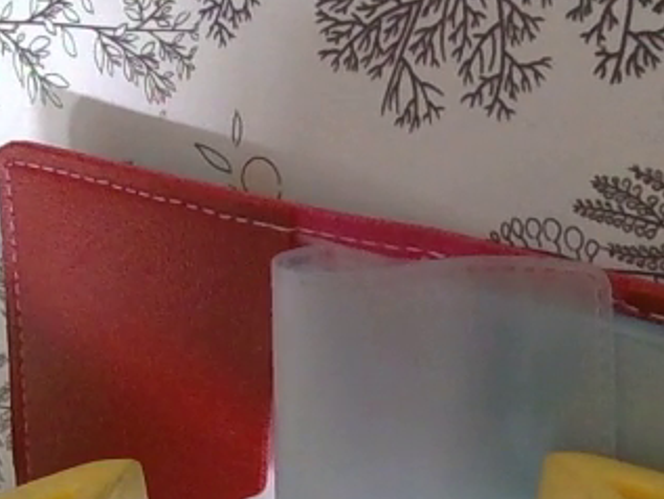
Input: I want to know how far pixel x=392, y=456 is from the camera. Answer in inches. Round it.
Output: 4 inches.
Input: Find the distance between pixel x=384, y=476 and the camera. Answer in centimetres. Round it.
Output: 10 centimetres.
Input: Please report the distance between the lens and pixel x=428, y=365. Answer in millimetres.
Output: 98 millimetres.
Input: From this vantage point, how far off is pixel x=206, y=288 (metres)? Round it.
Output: 0.12 metres.
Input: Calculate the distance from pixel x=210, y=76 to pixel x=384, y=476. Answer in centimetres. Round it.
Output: 6 centimetres.
